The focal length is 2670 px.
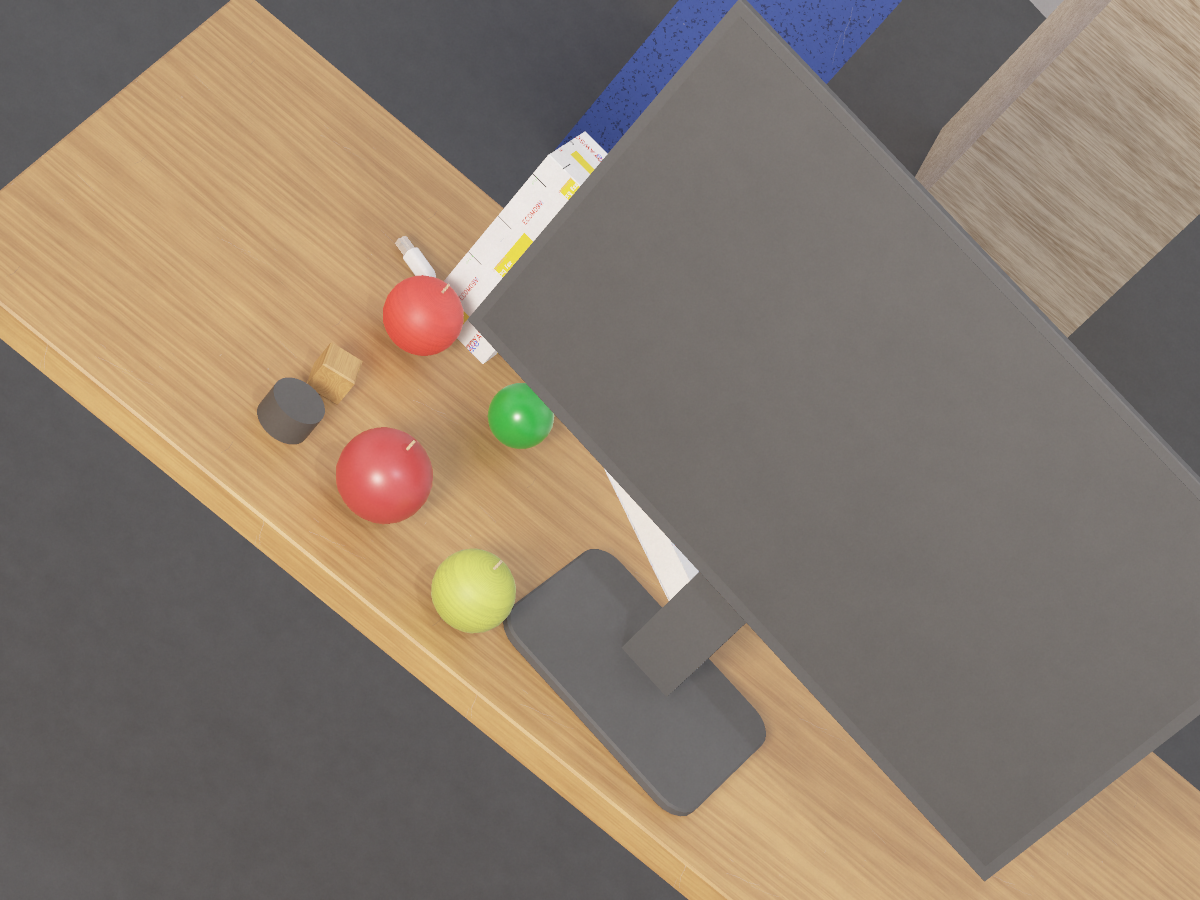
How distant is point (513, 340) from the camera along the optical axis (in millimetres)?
2137

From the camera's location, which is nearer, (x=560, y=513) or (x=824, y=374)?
(x=824, y=374)

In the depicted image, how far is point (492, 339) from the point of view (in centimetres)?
214.8

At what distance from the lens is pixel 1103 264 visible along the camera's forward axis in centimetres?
417.3

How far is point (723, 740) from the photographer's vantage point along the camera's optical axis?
220.5 centimetres

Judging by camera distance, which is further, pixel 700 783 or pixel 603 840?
pixel 603 840

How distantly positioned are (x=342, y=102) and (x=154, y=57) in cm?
110.3

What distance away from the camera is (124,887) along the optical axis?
264.7 centimetres

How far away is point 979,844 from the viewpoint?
2082mm

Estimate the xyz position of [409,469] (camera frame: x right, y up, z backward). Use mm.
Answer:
(-149, -15, -2094)

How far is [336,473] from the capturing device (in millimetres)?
2112

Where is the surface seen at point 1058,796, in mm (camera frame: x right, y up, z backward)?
(348, -263, -2031)

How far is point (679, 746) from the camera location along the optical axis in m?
2.169

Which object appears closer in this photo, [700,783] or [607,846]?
[700,783]

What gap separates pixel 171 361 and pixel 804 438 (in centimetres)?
50.6

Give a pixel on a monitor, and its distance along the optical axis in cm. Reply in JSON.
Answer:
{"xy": [844, 469], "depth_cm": 202.6}

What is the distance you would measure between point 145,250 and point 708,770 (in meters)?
0.624

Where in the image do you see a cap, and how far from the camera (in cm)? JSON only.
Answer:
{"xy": [290, 411], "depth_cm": 211.8}

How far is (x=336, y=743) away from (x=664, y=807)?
879 millimetres
